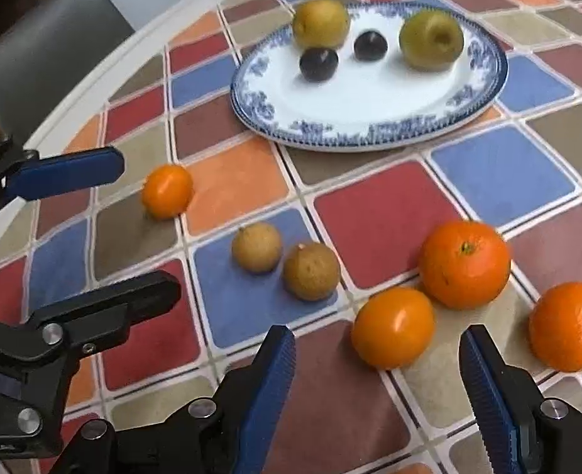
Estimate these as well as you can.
From where the picture was taken, the spot at column 256, row 216 is about 23 cm away.
Given the spot at column 329, row 56 and the spot at column 341, row 176, the farther one from the lens is the spot at column 329, row 56.
Along the camera's viewing axis, the spot at column 215, row 189 is 25 cm out.
Of the spot at column 535, row 424 and the spot at column 571, row 76, the shallower in depth is the spot at column 535, row 424.
From the lens, the spot at column 510, row 201 is about 19 cm away.
The spot at column 329, row 56 and the spot at column 535, row 424 are 27 cm apart.
The real-world distance between the spot at column 510, row 201 and the spot at column 256, row 216 is approximately 15 cm.
